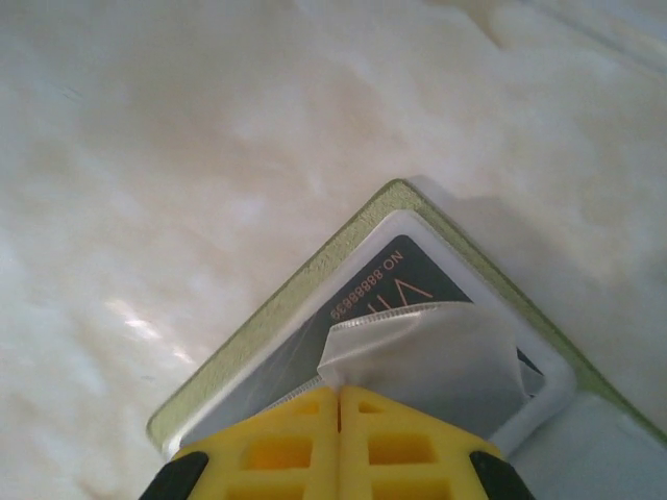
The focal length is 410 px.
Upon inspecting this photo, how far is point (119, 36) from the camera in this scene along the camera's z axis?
0.426 feet

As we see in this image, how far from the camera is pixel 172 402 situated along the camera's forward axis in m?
0.12

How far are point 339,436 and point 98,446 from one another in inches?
3.76

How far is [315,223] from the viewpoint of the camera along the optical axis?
12.1 cm

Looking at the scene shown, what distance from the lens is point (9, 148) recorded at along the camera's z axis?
0.13 metres

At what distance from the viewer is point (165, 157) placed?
126 millimetres

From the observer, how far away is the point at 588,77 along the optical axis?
0.12 metres

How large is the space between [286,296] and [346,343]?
0.03 metres

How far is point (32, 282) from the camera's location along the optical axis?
5.05 inches

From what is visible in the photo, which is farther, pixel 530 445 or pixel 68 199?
pixel 68 199

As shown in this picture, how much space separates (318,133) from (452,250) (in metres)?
0.05

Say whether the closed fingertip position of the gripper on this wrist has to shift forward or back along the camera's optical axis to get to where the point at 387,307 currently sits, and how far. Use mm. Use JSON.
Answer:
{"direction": "forward", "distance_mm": 20}

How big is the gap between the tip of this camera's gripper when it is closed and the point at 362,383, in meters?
0.01

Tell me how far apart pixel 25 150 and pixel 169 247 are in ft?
0.19

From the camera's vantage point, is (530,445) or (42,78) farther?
(42,78)

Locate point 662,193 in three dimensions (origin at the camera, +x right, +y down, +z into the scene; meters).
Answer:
(0.091, -0.017, 0.113)

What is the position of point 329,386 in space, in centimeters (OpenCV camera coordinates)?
(-0.1, 3.2, 9.8)

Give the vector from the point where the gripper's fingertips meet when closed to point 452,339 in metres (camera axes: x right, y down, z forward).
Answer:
(0.029, -0.014, 0.009)

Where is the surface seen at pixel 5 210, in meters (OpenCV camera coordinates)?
(-0.105, -0.014, 0.130)

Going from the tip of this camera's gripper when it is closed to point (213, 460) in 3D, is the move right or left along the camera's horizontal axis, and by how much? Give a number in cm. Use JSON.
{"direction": "left", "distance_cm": 1.9}

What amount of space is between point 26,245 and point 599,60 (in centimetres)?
18.2

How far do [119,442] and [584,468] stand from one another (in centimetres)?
13.1

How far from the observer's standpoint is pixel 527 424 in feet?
0.34

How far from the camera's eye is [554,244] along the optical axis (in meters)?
0.12
